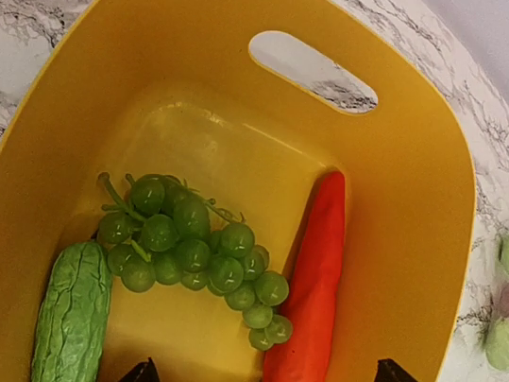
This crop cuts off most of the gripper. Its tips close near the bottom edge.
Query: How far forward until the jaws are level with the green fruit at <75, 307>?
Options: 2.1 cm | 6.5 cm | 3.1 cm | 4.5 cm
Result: 4.5 cm
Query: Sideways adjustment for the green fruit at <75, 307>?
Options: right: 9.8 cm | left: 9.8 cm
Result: left: 9.8 cm
